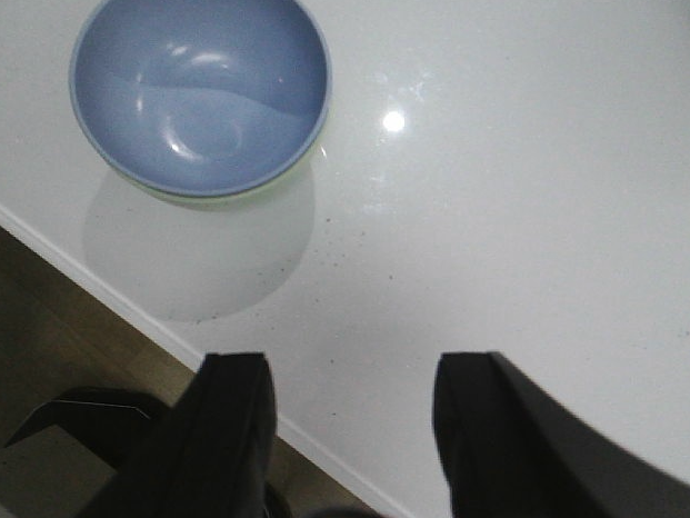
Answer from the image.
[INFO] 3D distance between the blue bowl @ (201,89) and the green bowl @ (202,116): 0.017 metres.
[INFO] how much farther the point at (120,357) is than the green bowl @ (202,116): 0.715 metres.
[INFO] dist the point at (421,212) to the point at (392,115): 0.073 metres.
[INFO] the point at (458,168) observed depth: 0.360 metres.
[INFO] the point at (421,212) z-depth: 0.349 metres.
